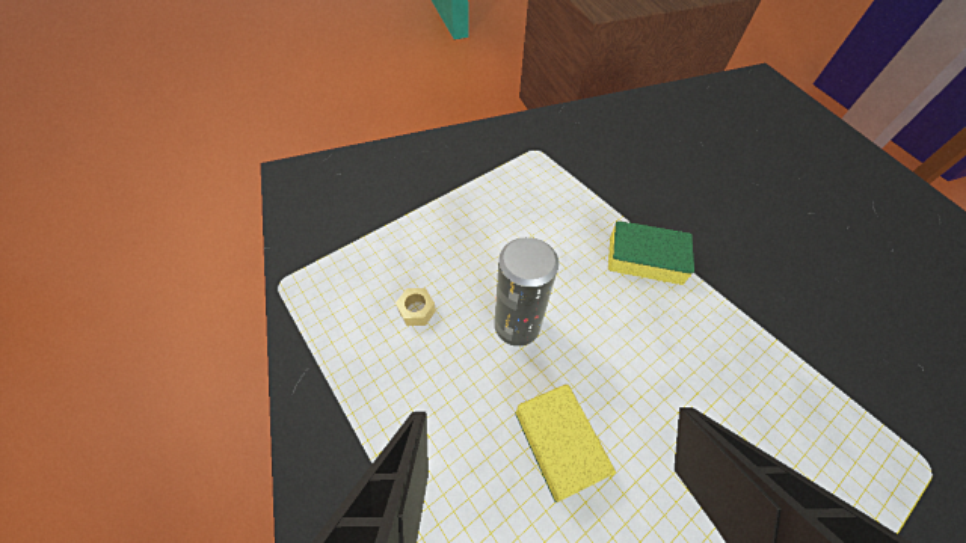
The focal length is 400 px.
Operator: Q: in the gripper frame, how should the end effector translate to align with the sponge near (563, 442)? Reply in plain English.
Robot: To face the sponge near (563, 442) head-on, the hand should translate 2 in to the right and 6 in down.
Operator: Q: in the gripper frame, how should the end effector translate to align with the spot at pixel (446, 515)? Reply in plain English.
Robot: To face the spot at pixel (446, 515) head-on, the hand should translate 2 in to the left and 9 in down.
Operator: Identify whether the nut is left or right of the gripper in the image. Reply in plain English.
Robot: To line up with the nut, the gripper must shift left.
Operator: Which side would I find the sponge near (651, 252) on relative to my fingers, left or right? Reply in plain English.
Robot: Relative to my fingers, the sponge near (651, 252) is on my right.
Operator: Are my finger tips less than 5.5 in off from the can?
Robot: no
